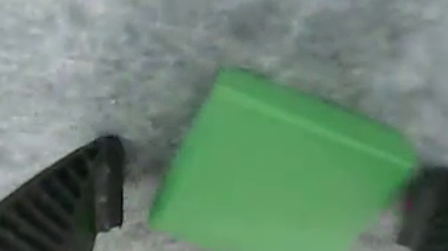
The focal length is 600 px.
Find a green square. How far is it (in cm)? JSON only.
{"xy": [281, 174], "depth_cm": 10.2}
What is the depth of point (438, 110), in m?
0.102
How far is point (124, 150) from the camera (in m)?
0.115
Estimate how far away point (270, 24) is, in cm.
9.7
